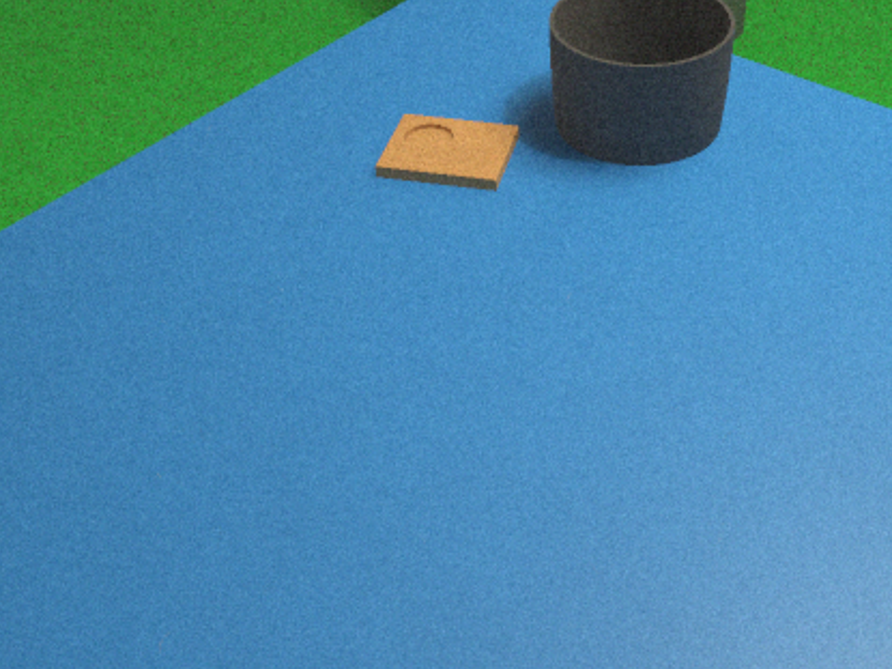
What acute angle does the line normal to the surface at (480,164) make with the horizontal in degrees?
90
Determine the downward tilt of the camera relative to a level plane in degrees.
40
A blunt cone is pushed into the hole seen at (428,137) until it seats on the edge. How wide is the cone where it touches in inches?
1.4
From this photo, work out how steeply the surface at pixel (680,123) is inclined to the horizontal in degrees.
86
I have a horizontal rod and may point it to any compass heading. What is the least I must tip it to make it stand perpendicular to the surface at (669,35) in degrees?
3
